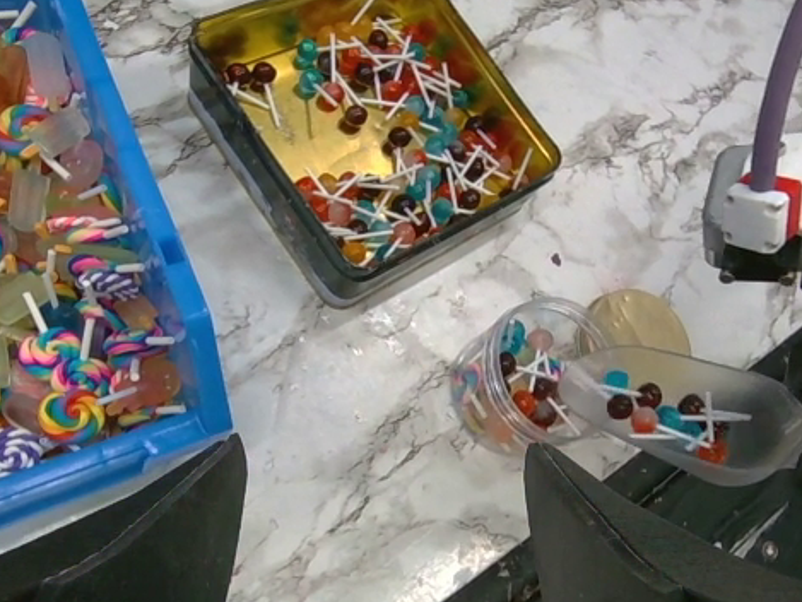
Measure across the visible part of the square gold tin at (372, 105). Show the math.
Actual size ~ 17.8 cm
Edges: (246, 191), (474, 36)
Size in pixels = sqrt((474 - 246)**2 + (191 - 36)**2) = 276 px
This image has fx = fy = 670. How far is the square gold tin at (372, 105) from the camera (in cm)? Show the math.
Distance from the camera = focal length * actual size / size in pixels = 670 * 17.8 / 276 = 43.2 cm
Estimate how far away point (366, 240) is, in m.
0.41
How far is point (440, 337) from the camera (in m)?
0.42
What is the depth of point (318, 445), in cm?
37.6
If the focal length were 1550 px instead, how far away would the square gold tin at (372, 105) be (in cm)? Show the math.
Distance from the camera = focal length * actual size / size in pixels = 1550 * 17.8 / 276 = 100.0 cm
